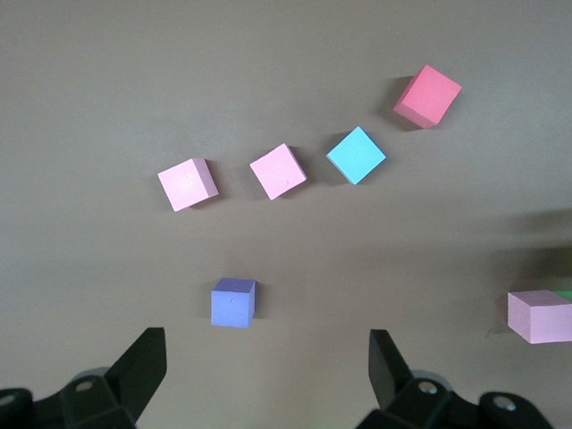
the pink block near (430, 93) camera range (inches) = 18.7
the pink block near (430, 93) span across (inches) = 2.5
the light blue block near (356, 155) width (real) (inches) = 2.4
